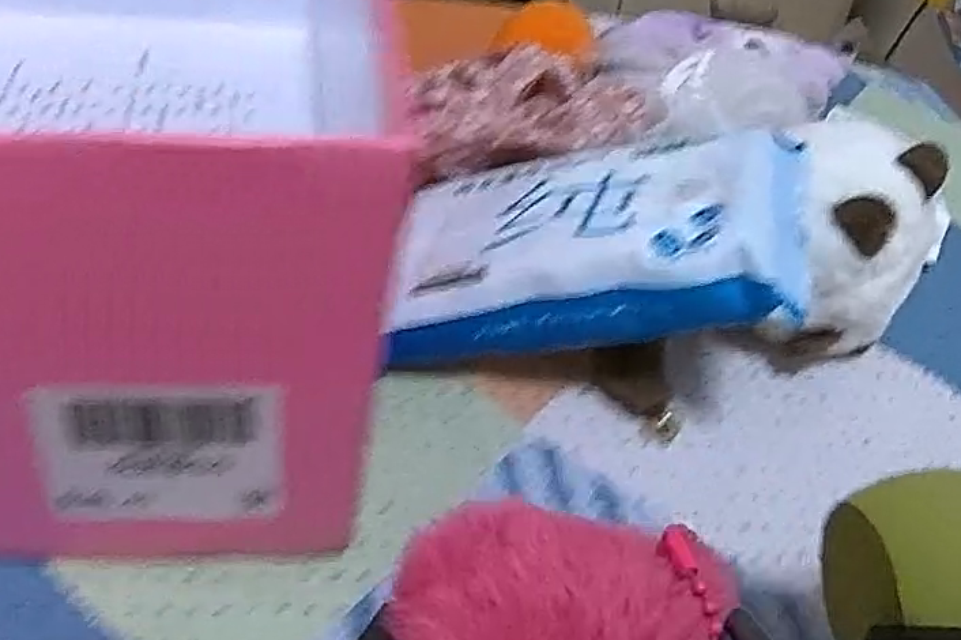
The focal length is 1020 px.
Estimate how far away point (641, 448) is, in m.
0.277
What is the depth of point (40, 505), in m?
0.193
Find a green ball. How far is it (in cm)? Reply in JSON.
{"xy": [941, 554], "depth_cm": 17.7}
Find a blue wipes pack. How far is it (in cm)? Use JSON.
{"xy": [600, 248], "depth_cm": 25.6}
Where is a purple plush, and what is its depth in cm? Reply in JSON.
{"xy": [737, 64], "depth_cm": 35.9}
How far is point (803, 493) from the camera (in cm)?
27.8
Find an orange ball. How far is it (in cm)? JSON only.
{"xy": [546, 30], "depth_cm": 39.3}
